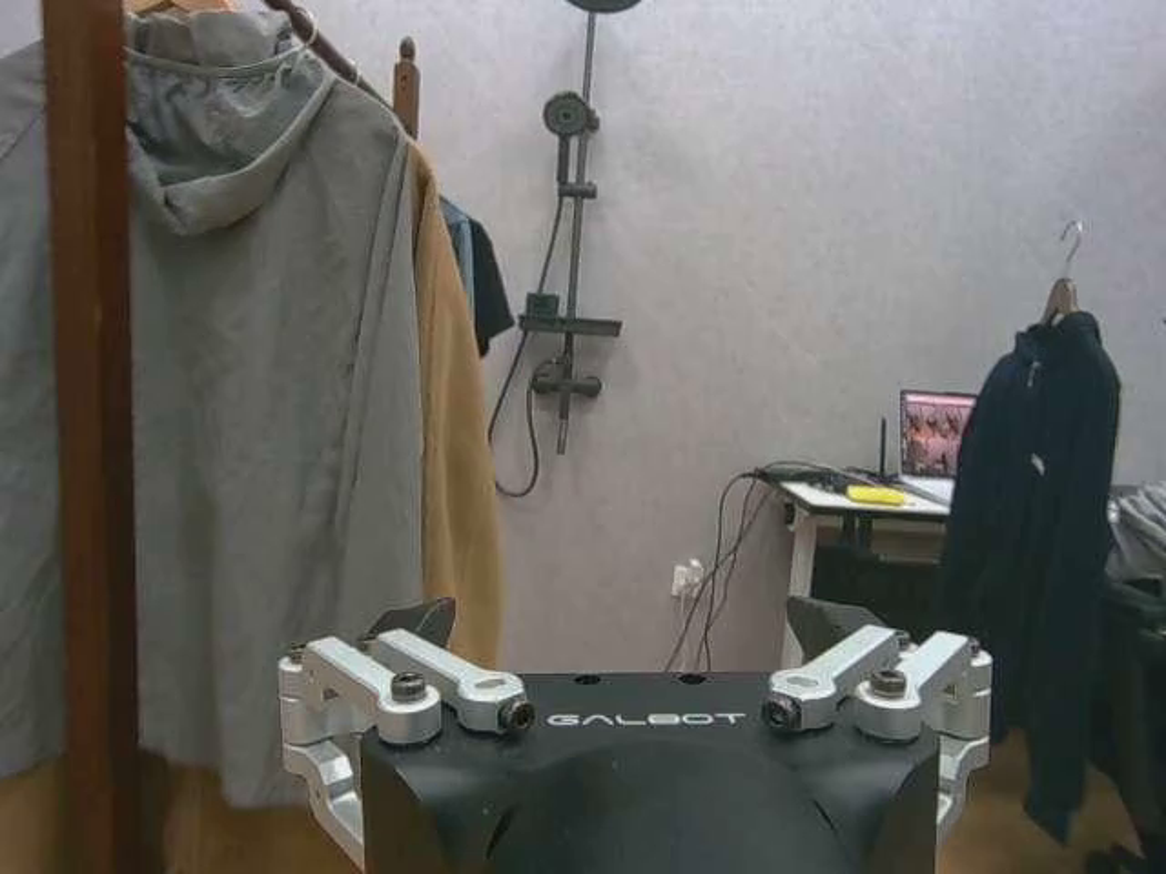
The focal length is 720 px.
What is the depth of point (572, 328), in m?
1.925
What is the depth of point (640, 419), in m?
2.072
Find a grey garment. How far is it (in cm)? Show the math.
Pixel: (1139, 528)
Opposite edges: (1135, 492), (1135, 578)
Size in pixels = 578 - 492 = 86 px
Actual size ≈ 13.3 cm
Distance from the camera = focal length * actual size / size in pixels = 720 * 13.3 / 86 = 111.3 cm
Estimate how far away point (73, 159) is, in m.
0.532
